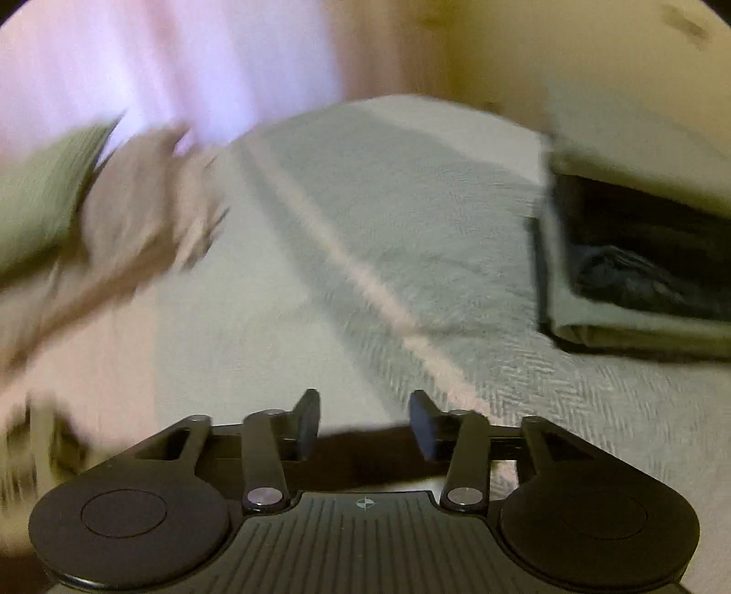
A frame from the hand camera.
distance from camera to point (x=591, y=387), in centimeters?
22.3 centimeters

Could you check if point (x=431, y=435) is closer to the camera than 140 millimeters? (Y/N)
Y

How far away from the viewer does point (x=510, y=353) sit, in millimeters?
263 millimeters

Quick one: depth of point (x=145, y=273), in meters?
0.437 meters

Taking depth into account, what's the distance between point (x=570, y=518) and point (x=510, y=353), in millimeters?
236 millimeters

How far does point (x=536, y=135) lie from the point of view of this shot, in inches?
21.9 inches

